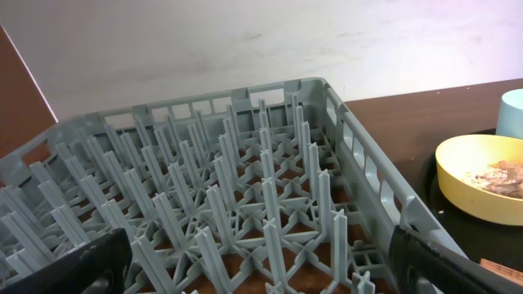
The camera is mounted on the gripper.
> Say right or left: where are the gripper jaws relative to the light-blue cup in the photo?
left
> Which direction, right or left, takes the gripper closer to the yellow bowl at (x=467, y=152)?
right
